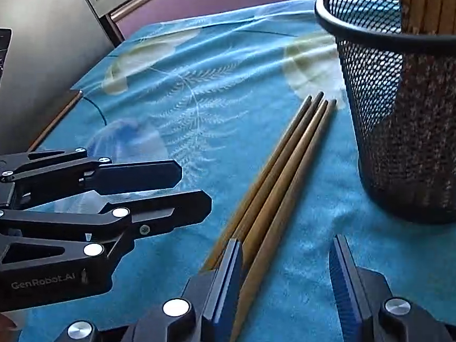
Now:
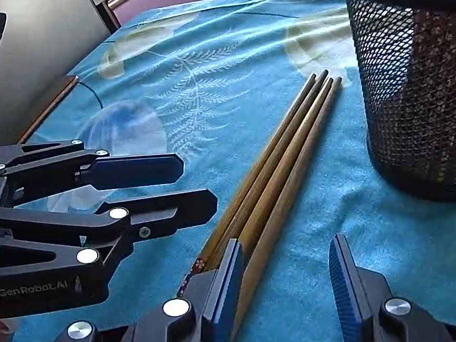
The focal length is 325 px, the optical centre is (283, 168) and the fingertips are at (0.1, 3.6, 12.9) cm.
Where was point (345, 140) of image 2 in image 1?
[338, 162]
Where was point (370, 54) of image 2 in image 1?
[360, 87]
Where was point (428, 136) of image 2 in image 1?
[414, 163]
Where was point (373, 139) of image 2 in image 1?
[363, 164]
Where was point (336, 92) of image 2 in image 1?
[330, 115]
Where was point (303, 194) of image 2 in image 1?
[297, 216]
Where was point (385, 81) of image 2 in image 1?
[373, 112]
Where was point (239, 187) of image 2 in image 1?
[237, 207]
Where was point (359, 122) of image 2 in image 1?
[351, 145]
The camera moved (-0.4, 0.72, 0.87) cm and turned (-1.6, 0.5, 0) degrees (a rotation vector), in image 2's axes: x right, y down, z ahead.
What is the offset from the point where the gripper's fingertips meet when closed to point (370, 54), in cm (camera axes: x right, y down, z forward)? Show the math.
Same point in image 1: (360, 87)
Lens distortion: too large to triangulate
Depth by eye ~ 11.0 cm
Right of the camera ~ 3.2 cm
Down from the camera ~ -4.1 cm
Offset = (right, down, depth) - fingertips = (3.2, -4.1, 11.0) - (0.1, 3.6, 12.9) = (3.1, -7.7, -1.9) cm
Between the fingers? no
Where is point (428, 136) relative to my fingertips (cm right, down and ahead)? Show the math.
Same point in image 1: (414, 163)
Lens distortion: too large to triangulate
Depth by eye ~ 11.6 cm
Right of the camera ~ 5.6 cm
Down from the camera ~ -1.2 cm
Offset = (right, down, depth) - fingertips = (5.6, -1.2, 11.6) - (0.1, 3.6, 12.9) = (5.5, -4.8, -1.3) cm
Between the fingers? no
